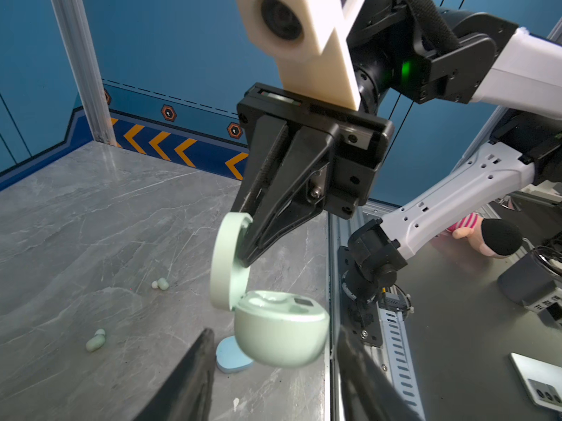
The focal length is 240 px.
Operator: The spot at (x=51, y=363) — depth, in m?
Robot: approx. 0.304 meters
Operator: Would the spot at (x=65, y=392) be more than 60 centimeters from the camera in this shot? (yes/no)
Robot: no
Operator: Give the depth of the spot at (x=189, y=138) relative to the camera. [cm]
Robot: approx. 69.7 centimeters
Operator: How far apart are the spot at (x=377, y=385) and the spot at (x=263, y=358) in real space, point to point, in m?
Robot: approx. 0.041 meters
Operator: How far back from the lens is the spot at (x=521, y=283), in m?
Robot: approx. 0.534 meters
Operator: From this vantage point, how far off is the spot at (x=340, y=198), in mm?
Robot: approx. 167 millimeters
